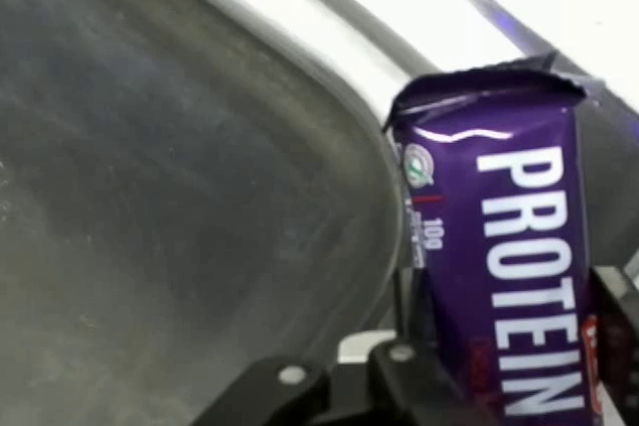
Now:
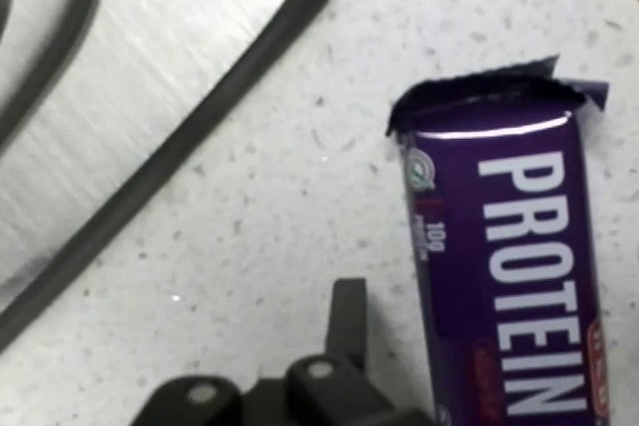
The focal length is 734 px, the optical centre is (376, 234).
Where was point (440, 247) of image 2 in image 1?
moved
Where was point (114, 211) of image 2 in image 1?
hidden
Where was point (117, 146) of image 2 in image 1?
hidden
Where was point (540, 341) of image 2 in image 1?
moved
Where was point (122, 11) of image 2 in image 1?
hidden
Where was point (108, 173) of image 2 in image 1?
hidden
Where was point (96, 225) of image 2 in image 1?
hidden
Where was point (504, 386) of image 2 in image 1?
moved
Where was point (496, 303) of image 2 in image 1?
moved
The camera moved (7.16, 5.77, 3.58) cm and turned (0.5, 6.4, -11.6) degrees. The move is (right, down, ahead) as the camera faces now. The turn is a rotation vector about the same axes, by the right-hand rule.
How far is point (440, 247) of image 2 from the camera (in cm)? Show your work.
In image 1: it moved, so can't triangulate
Depth ≈ 15.1 cm
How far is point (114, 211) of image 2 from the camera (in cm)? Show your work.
In image 1: hidden, so can't triangulate
Depth ≈ 17.3 cm
